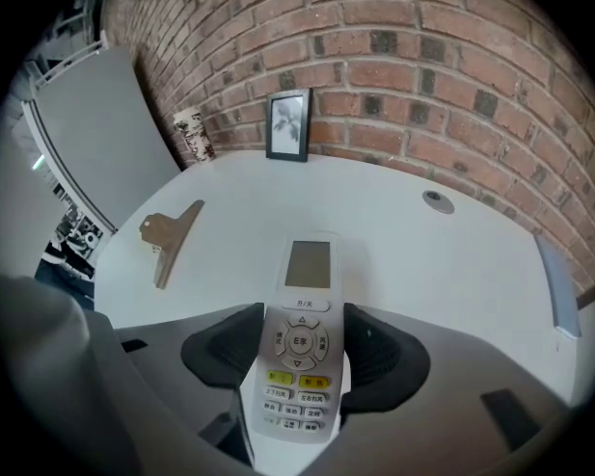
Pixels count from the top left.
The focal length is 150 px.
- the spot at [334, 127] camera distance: 9.8 in
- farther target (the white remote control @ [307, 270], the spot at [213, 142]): the spot at [213, 142]
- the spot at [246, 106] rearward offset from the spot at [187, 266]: 4.8 in
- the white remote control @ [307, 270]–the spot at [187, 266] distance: 6.7 in
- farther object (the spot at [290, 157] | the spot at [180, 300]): the spot at [290, 157]
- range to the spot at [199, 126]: 13.0 in
